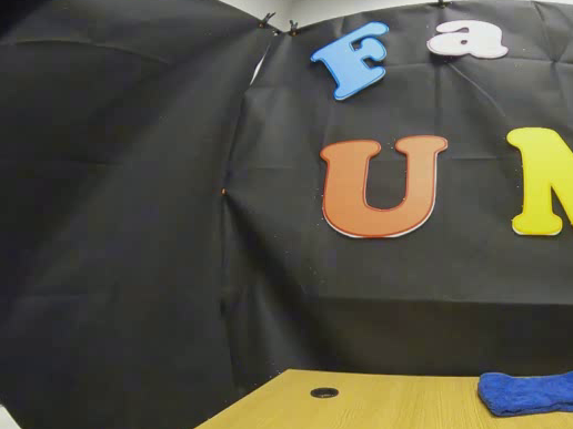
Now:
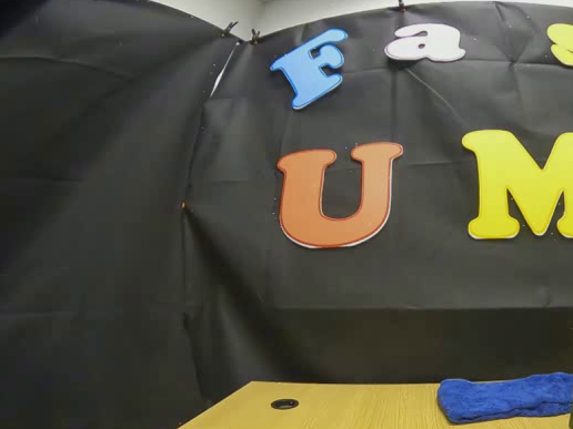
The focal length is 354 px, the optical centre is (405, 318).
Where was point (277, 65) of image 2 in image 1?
[317, 56]
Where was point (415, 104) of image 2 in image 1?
[460, 99]
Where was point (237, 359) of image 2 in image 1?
[274, 347]
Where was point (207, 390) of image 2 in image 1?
[242, 378]
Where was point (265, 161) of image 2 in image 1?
[308, 150]
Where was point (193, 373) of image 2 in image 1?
[228, 359]
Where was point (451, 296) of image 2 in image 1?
[494, 291]
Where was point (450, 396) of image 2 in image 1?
[492, 389]
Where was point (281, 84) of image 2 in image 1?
[322, 75]
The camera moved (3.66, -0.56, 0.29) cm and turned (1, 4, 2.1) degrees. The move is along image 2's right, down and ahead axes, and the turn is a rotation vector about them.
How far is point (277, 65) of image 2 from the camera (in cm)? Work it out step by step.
Same point in image 1: (317, 56)
Lens distortion: too large to triangulate
Depth ≈ 77.4 cm
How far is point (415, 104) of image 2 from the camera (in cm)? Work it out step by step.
Same point in image 1: (460, 99)
Lens distortion: too large to triangulate
Depth ≈ 73.1 cm
